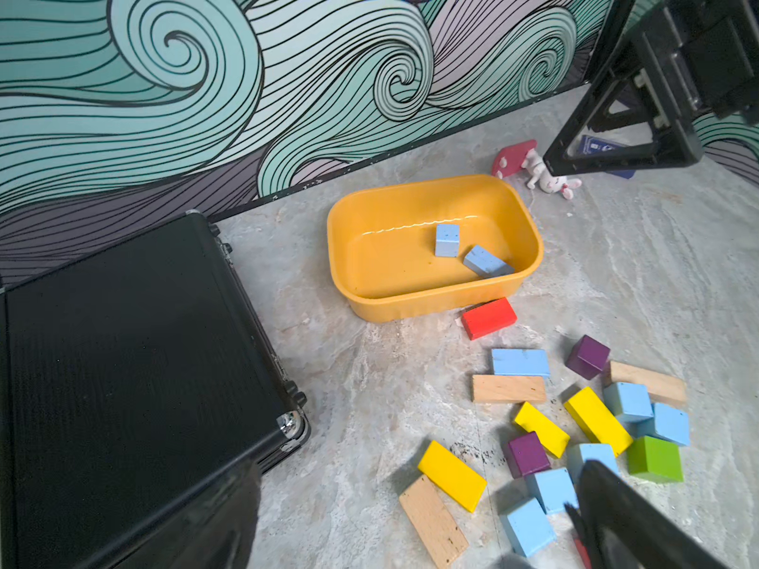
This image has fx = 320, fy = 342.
1. Quick one: gripper-relative move to the blue brick near (530, 532), all three components? (in inches) Reply in plain English.
It's 3.6 inches right, 7.7 inches down and 3.4 inches forward.
2. What lateral correction lines the TCP up with the yellow tub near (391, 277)? (in inches) Reply in plain English.
My estimate is 1.4 inches left.
3. Distance of the yellow tub from the lens? (in inches) Reply in plain English.
Roughly 16.6 inches from the viewpoint.
4. Is the gripper going to be short of the blue cube near (628, 401) even after moving 10 inches in the direction it points? (Y/N)
N
5. how much do we shift the wrist sideways to center the fingers on the blue cube near (628, 401)
(in inches) Reply in plain English.
Should be 8.2 inches right.
